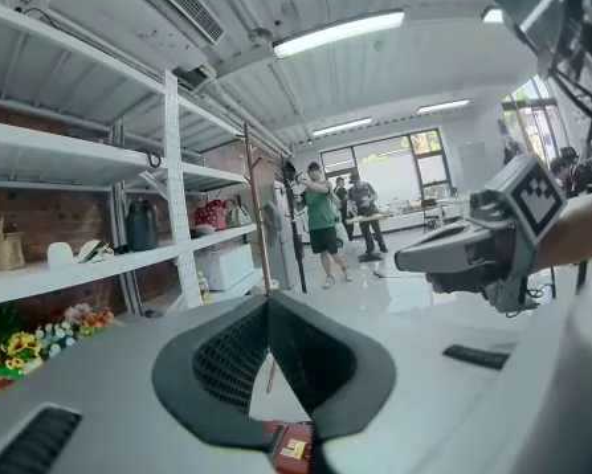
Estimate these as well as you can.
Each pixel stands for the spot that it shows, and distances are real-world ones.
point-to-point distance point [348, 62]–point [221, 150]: 216 cm.
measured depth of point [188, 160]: 169 cm.
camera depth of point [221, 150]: 239 cm.
